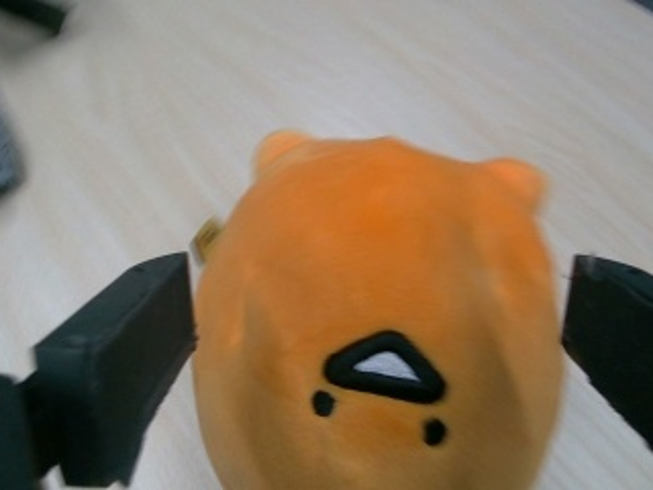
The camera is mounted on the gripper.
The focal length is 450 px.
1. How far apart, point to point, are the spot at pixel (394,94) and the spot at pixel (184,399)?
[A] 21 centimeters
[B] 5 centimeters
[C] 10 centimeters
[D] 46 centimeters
A
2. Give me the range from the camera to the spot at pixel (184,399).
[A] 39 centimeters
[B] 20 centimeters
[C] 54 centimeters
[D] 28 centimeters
B
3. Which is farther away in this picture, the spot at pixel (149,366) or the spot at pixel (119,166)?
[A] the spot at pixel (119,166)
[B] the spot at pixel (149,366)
A
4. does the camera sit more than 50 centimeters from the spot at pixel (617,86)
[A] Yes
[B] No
B
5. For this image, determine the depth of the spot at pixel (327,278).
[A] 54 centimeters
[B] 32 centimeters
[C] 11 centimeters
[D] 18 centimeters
C
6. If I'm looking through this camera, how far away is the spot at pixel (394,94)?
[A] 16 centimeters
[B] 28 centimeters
B
